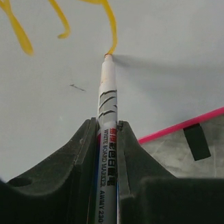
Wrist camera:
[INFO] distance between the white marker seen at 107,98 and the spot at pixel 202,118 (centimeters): 9.0
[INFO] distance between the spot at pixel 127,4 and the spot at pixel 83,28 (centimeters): 2.9
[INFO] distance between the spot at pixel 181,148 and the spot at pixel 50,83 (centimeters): 11.9
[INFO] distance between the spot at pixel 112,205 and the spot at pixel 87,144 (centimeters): 2.3
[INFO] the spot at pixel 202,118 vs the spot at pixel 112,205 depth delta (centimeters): 11.2
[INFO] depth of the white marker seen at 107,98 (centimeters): 15.0
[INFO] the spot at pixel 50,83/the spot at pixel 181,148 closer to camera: spot at pixel 50,83
